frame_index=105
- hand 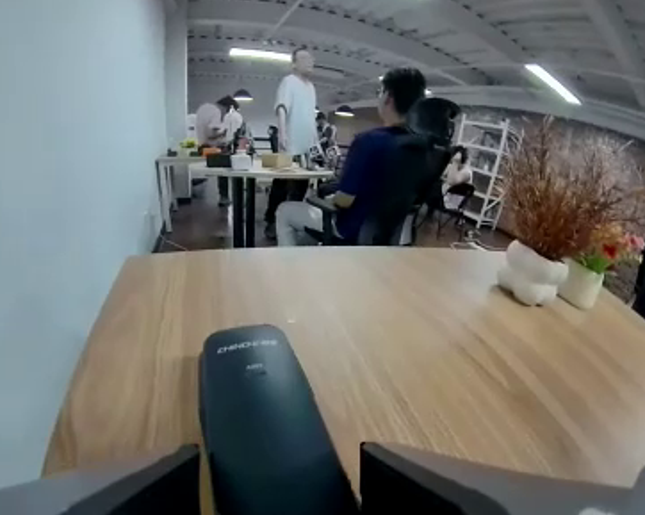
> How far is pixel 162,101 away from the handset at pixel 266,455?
around 357.5 cm
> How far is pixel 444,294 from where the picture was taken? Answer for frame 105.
around 36.8 cm
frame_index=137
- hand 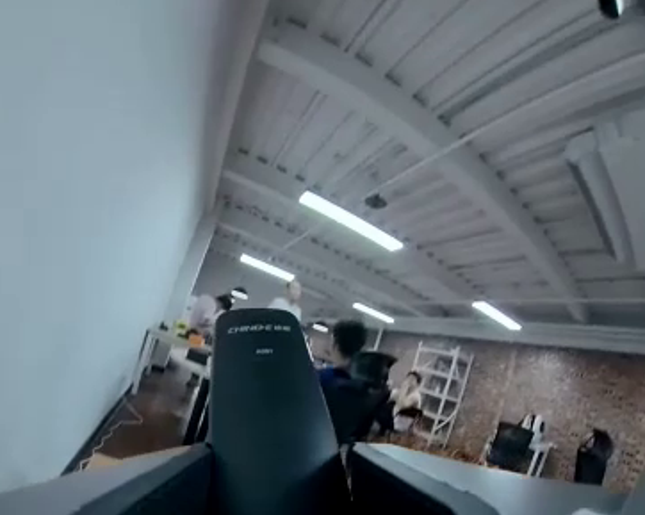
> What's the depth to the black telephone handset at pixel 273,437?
around 9.4 cm
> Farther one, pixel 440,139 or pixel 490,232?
pixel 490,232
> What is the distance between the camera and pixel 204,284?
around 468.4 cm
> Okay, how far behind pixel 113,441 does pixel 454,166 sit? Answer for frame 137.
around 80.1 cm
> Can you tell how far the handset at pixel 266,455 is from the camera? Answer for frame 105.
around 8.6 cm
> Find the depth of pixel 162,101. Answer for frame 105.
around 260.3 cm
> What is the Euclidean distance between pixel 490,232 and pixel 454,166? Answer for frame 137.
around 150.5 cm
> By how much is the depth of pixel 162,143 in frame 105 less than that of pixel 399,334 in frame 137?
281.8 cm
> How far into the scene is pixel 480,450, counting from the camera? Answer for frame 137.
around 370.1 cm
